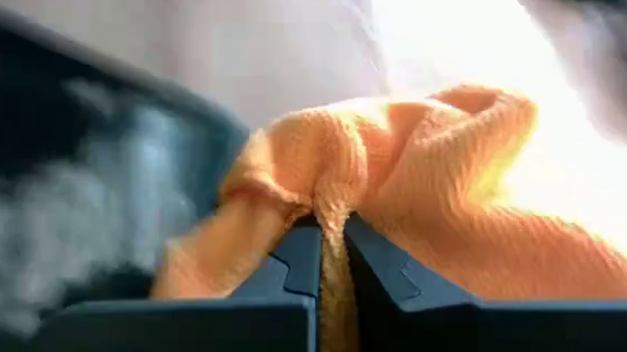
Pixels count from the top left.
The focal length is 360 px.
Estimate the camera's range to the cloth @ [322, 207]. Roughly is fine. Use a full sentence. Seen from the camera, the cloth @ [322, 207] lies at a depth of 4 inches.
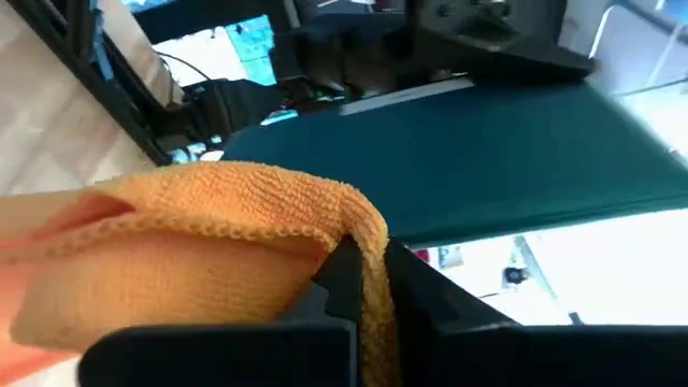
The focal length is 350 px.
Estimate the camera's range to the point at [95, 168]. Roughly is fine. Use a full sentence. Seen from the camera, the point at [95, 168] lies at a depth of 16 inches.
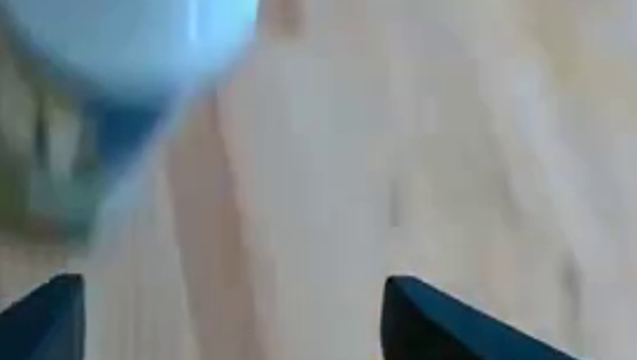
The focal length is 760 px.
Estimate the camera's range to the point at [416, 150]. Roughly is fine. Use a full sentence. Seen from the camera, the point at [416, 150] lies at a depth of 15 inches.
